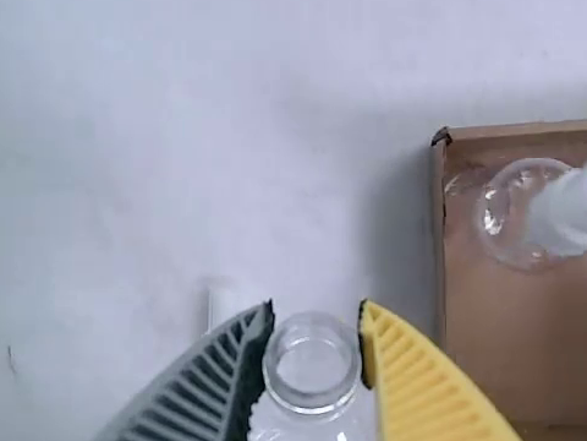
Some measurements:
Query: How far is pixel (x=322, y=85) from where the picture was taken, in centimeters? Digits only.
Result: 28.3
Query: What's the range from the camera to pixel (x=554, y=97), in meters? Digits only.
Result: 0.271
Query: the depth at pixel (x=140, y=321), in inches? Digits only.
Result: 11.5
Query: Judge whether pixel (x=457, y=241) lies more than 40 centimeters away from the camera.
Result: No.
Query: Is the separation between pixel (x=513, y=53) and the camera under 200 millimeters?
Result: No.
